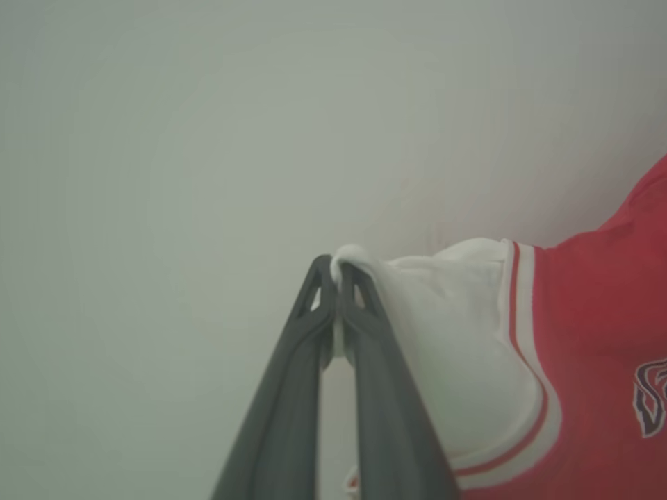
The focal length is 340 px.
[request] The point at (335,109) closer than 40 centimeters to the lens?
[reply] yep
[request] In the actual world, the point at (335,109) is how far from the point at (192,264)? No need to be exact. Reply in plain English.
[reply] Straight-line distance, the point at (335,109) to the point at (192,264): 17 centimeters.
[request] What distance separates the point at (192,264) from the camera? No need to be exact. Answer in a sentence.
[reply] The point at (192,264) lies at roughly 28 centimeters from the camera.
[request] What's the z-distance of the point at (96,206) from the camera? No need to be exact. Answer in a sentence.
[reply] In camera coordinates, the point at (96,206) has a depth of 29 centimeters.
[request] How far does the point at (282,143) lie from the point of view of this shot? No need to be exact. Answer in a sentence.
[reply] The estimated depth of the point at (282,143) from the camera is 28 centimeters.
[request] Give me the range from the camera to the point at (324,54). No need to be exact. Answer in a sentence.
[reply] The scene depth at the point at (324,54) is 26 centimeters.
